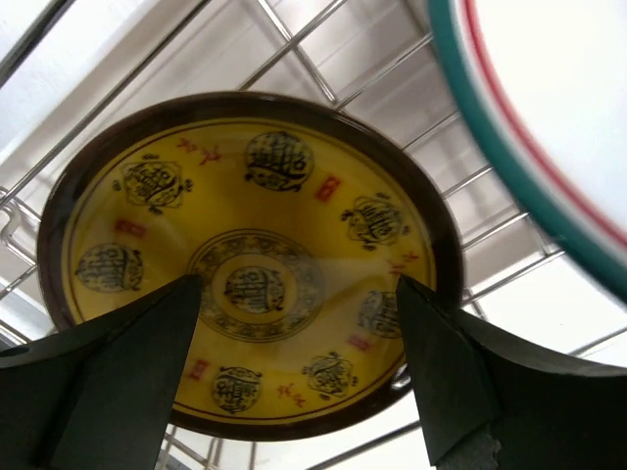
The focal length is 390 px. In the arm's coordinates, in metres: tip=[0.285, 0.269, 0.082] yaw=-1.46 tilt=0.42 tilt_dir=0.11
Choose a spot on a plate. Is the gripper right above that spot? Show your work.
Plate: pixel (268, 195)
Spot straight below the gripper: (297, 283)
Error right in the image: about -0.009 m
Error up in the image: about 0.038 m
Image right, in the arm's axes = (cos(yaw), sin(yaw)) = (cos(-1.46), sin(-1.46)) = (0.111, -0.994)
Image up, in the arm's axes = (-sin(yaw), cos(yaw)) = (0.994, 0.111)
Move = error right * image right + error up * image up = -0.009 * (0.111, -0.994) + 0.038 * (0.994, 0.111) = (0.037, 0.013) m
New position = tip + move = (0.285, 0.269) + (0.037, 0.013) = (0.322, 0.282) m
Distance to move = sqrt(0.037^2 + 0.013^2) = 0.039 m
Lined up (within 0.02 m)? 0.039 >= 0.02, so no
